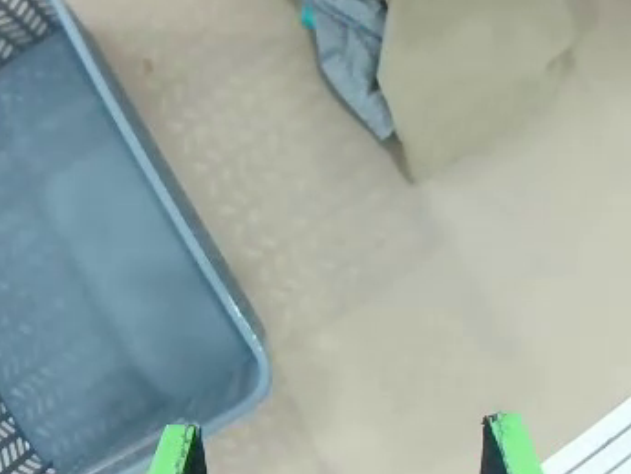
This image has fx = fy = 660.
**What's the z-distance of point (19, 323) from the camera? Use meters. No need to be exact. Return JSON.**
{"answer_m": 0.46}

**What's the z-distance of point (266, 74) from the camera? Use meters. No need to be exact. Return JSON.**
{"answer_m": 0.46}

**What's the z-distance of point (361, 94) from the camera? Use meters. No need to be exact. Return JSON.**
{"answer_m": 0.43}

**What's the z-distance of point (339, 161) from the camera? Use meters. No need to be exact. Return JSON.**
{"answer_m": 0.46}

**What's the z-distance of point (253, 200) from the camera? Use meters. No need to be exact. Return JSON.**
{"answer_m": 0.46}

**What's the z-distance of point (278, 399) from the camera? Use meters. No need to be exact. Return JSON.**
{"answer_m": 0.46}

